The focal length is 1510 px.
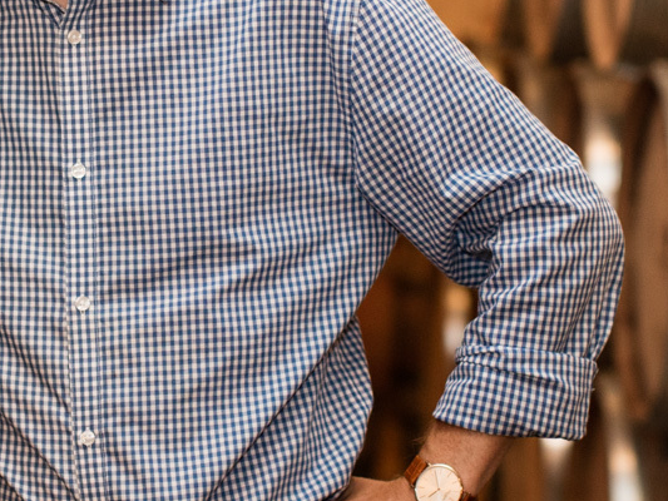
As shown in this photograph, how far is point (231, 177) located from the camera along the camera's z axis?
5.57 feet

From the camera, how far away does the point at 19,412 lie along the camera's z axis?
1.66 metres

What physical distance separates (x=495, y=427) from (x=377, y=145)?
0.34 m

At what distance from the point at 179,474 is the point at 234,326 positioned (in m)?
0.17

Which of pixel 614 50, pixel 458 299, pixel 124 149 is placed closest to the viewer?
pixel 124 149

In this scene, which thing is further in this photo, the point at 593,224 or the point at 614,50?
the point at 614,50

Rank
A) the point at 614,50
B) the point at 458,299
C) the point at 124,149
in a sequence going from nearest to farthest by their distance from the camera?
the point at 124,149 < the point at 614,50 < the point at 458,299

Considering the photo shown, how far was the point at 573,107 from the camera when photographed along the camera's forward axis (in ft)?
14.7

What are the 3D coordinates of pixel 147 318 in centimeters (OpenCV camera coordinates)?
(-21, 8, 167)

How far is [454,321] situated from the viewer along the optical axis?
550 cm

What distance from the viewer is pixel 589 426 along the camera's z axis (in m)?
4.39

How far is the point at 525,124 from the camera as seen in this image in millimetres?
1719

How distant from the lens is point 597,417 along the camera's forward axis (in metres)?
4.20

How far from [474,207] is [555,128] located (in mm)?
2972

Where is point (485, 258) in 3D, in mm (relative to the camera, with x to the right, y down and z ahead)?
(175, 8, 1811)

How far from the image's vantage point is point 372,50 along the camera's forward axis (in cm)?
169

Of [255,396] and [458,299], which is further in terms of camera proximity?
[458,299]

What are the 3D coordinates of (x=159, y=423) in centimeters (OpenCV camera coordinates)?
(-19, 19, 166)

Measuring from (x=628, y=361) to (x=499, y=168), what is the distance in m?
2.30

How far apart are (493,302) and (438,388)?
164 inches

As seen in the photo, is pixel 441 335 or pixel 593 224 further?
pixel 441 335

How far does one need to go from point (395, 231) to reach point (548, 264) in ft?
0.79

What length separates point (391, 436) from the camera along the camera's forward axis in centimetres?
677
